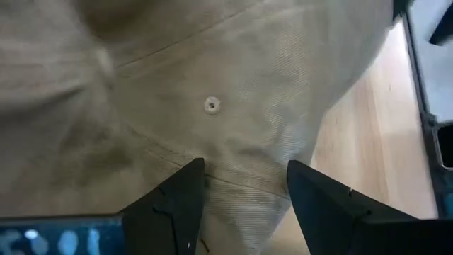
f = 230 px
Q: In which lateral direction, left or right, does the small eyelet at (211,106) sit relative to the gripper?
A: Left
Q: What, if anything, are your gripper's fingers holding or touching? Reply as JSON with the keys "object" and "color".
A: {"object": "fabric", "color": "grayish tan"}
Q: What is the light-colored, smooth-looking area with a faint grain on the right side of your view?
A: It's a light wood surface, such as a tabletop or floor.
Q: How much more forward travel do the fingers need to be level with the small eyelet at (211,106) (cm)?
A: 2.3cm
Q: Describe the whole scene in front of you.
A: A large piece of grayish-tan fabric with seams and a small round eyelet fills most of the view, with two black gripper fingers reaching in from the bottom. To the right of the fabric is a light wood surface, with some dark, blurry items along the right edge. Part of a dark panel with a bluish, shiny surface shows at the lower left.
